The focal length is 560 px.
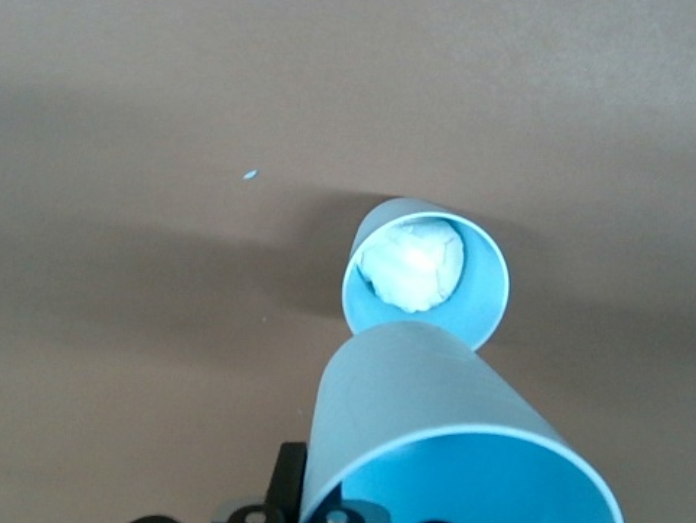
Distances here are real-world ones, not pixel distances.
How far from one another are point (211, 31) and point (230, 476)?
28.1 centimetres

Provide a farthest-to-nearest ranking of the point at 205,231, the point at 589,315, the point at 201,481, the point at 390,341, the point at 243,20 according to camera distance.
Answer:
the point at 201,481 → the point at 589,315 → the point at 205,231 → the point at 243,20 → the point at 390,341

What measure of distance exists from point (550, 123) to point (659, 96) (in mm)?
60

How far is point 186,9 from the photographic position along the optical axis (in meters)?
0.289

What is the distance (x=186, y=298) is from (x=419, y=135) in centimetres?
16.7

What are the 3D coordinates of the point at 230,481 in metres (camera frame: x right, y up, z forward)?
(-0.082, -0.153, 0.381)

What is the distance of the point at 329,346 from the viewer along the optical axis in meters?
0.350

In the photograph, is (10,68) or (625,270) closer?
(10,68)

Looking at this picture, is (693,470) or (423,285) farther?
(693,470)

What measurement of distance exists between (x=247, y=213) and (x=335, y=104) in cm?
7.8

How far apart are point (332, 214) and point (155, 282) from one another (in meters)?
0.114

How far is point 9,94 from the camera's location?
29.9cm

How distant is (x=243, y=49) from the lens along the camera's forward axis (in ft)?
0.972

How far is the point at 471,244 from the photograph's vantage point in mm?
281

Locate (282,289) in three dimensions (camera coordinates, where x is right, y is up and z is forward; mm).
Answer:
(-40, -17, 338)

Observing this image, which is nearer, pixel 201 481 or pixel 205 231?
pixel 205 231

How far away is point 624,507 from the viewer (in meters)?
0.399

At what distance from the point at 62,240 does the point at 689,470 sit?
1.459 ft

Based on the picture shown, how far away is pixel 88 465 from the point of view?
14.73 inches

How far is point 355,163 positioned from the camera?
1.036 feet

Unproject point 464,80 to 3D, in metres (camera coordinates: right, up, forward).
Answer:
(0.062, 0.097, 0.304)

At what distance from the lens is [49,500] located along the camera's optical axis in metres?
0.382

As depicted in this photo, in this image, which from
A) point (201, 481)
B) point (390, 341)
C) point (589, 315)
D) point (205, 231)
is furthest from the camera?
point (201, 481)
